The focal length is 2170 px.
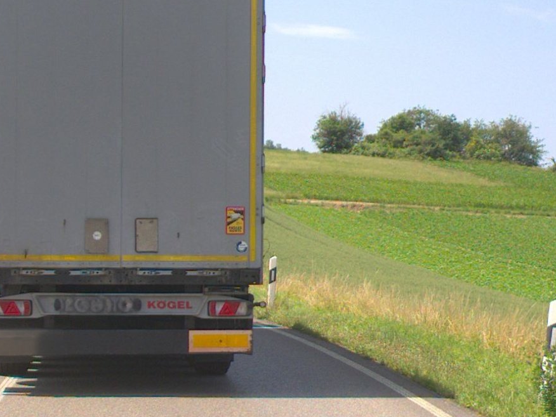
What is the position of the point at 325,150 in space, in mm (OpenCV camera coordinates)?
(416, -501, 18828)

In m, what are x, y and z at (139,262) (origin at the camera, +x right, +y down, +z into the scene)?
(-1.19, 0.46, 18.73)

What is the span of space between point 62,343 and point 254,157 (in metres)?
2.32

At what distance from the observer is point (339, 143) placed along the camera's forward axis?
18918mm

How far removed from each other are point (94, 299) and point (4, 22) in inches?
97.8

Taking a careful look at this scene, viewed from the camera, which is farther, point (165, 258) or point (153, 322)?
point (153, 322)

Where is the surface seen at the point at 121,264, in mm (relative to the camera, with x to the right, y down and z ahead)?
(-1346, 483, 18766)

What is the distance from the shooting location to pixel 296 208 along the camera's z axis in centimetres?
1894

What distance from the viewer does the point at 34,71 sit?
18.7 meters

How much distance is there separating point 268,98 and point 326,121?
63 centimetres

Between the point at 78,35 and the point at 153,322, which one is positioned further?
the point at 153,322

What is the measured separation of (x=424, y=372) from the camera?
22.8m

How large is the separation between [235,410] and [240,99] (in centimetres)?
269

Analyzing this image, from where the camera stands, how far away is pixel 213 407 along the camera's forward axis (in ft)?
60.4

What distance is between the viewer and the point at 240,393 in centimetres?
1979

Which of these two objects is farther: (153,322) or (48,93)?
(153,322)

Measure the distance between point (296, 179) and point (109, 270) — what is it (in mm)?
1789

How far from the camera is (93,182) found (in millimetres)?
18718

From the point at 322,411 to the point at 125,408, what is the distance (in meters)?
1.64

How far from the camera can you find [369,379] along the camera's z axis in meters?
21.9

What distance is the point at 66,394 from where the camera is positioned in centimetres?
1920
